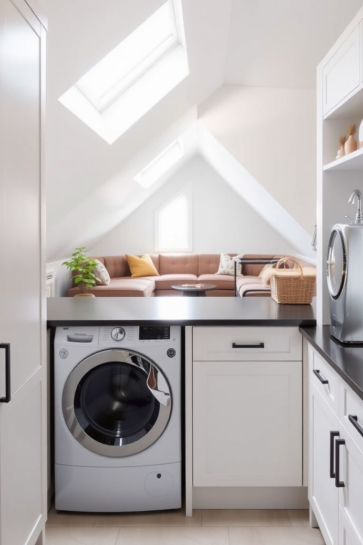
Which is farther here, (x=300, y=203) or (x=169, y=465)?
(x=300, y=203)

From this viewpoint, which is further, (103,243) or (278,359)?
(103,243)

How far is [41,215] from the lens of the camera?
5.89ft

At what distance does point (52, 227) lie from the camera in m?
4.64

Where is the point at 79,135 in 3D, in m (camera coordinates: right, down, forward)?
(-0.69, -0.93, 3.32)

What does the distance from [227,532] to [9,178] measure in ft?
5.51

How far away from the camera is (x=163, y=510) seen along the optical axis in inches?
90.1

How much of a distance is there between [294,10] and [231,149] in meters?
2.07

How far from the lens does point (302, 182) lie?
494 centimetres

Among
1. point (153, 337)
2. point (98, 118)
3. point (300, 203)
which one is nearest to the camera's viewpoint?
point (153, 337)

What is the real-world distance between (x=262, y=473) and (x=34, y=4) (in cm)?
208

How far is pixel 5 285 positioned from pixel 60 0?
128 cm

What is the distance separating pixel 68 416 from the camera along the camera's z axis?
7.30 feet

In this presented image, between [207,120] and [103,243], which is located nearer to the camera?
[207,120]

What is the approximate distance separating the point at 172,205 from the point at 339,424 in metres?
7.04

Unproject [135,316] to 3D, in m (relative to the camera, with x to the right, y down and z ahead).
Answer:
(-0.21, 0.20, 2.26)

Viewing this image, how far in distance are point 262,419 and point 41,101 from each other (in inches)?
63.0

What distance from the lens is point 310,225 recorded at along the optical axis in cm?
505

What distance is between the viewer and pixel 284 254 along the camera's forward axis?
8.01 metres

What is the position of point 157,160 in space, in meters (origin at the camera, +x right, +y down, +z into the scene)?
(-0.35, -1.66, 7.19)

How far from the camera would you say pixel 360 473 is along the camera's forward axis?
55.0 inches

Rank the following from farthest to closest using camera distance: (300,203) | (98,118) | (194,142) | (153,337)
(194,142)
(300,203)
(98,118)
(153,337)

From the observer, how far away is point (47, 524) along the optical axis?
221 cm
